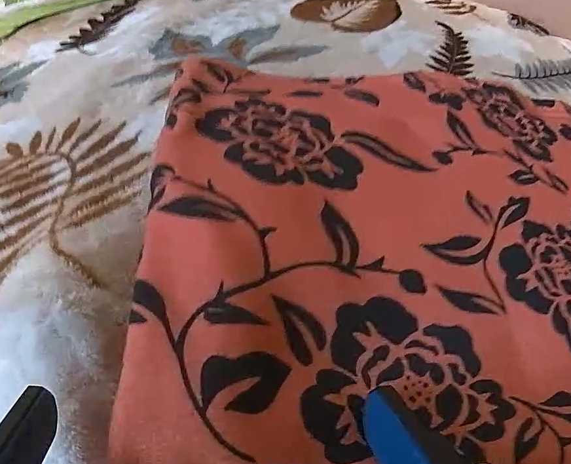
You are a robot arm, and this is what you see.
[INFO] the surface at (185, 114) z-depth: 19 cm.
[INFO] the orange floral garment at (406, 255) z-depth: 16 cm.
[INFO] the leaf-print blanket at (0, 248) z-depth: 17 cm.
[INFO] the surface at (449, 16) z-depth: 43 cm.
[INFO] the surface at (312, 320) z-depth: 13 cm.
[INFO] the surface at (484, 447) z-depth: 10 cm.
